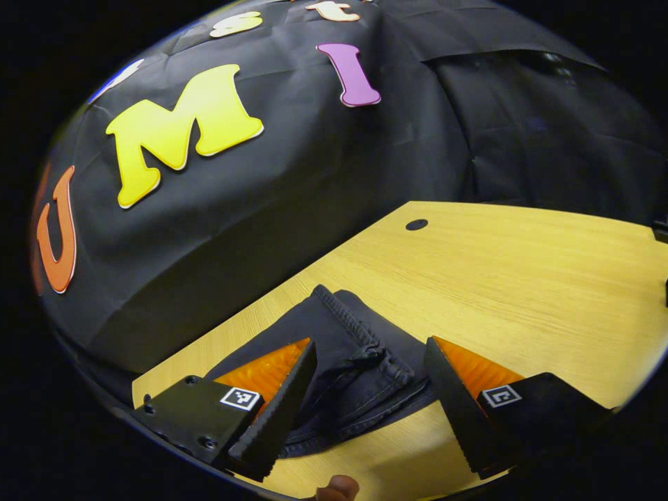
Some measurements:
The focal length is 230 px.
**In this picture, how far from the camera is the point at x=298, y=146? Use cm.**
46.6

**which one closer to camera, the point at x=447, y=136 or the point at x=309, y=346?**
point at x=309, y=346

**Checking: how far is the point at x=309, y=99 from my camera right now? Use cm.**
43.5

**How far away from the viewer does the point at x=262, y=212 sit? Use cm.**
46.8

